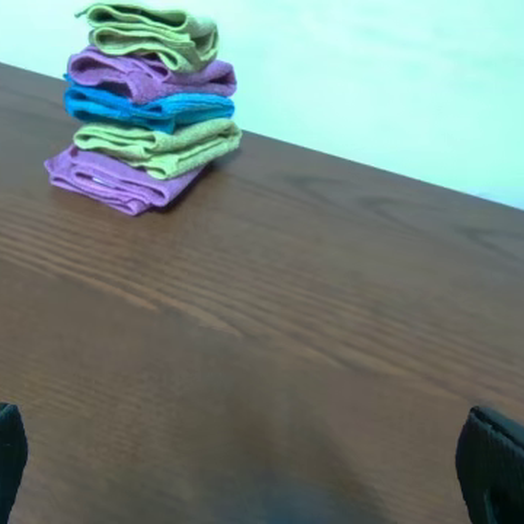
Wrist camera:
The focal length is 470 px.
**Question:** Left of the end effector or right of it, where's the cloth at pixel <157, 152>?
**Answer:** Left.

**Question:** Distance from the jaw tips to the cloth at pixel <157, 152> along the approach axis? Round it.
**Answer:** Roughly 35 cm.

